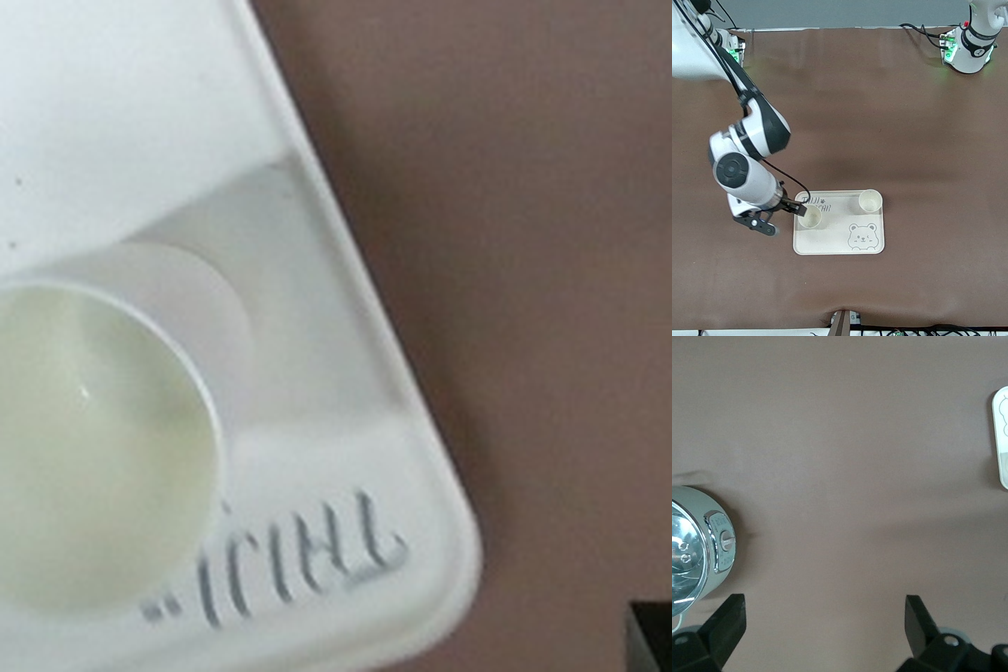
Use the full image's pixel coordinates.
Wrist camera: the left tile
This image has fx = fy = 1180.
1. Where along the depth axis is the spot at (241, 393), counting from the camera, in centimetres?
31.5cm
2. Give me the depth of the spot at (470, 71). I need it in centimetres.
29.4cm
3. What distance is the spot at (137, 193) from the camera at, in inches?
12.2in
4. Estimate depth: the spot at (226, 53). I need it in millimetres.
296mm
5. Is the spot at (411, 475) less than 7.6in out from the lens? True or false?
False
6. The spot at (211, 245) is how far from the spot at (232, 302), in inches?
0.6in
